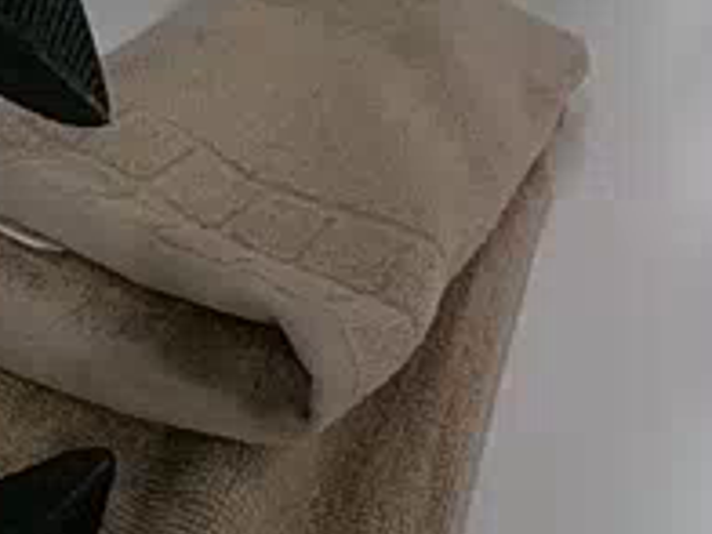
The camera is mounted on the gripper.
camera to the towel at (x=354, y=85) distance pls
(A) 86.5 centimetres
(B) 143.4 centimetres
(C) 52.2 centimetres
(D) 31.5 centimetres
D

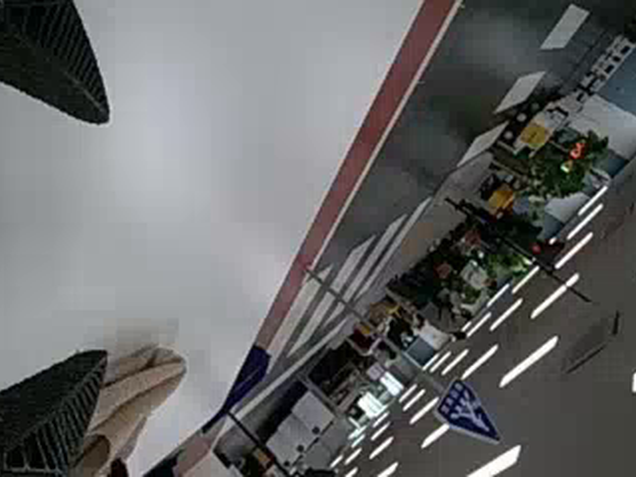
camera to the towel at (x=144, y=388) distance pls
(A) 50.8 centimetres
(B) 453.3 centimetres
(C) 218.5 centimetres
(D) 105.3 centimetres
A

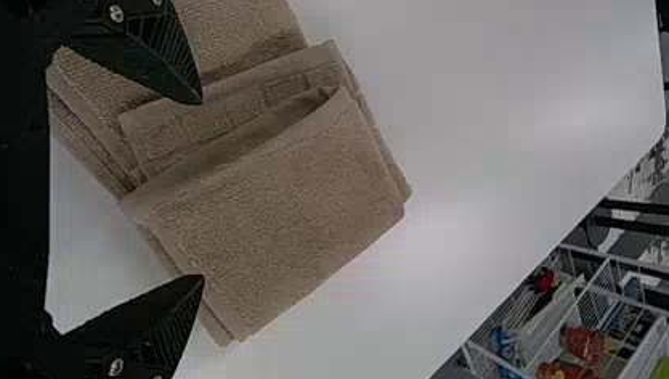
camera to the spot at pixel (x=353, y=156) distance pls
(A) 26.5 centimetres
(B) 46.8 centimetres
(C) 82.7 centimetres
A

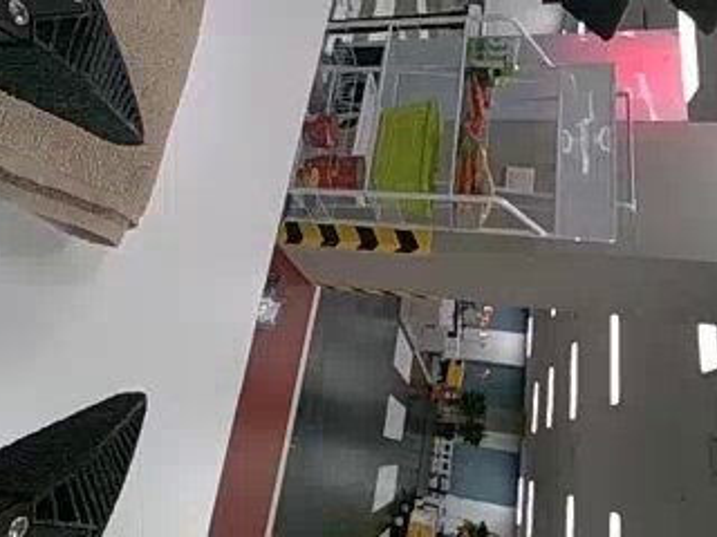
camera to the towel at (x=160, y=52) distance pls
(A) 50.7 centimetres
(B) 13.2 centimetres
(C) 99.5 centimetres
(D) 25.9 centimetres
D

